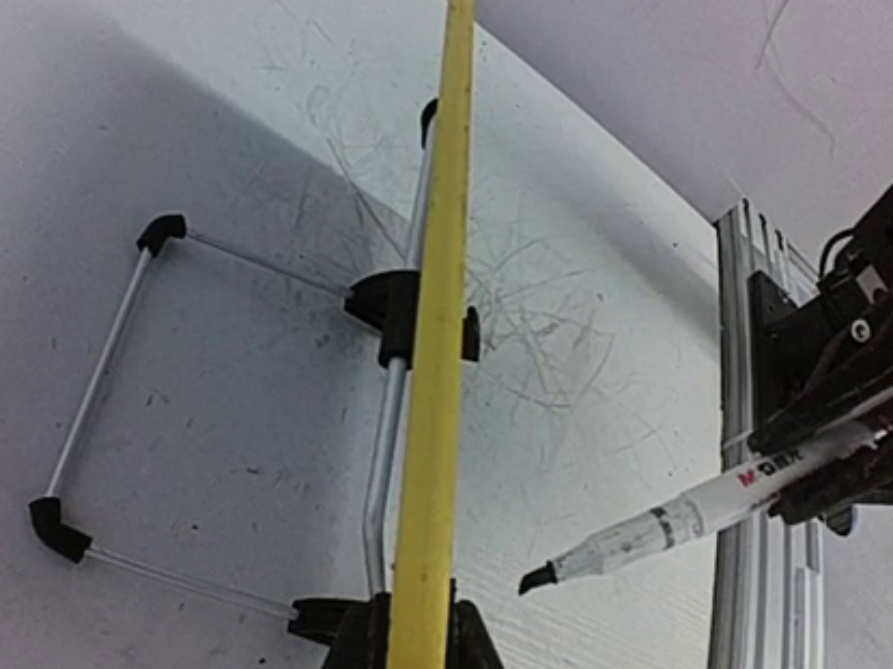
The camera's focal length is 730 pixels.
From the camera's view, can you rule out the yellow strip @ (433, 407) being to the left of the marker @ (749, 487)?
no
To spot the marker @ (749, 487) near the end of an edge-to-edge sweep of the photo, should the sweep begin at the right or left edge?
left
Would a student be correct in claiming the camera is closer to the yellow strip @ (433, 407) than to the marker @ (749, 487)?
yes
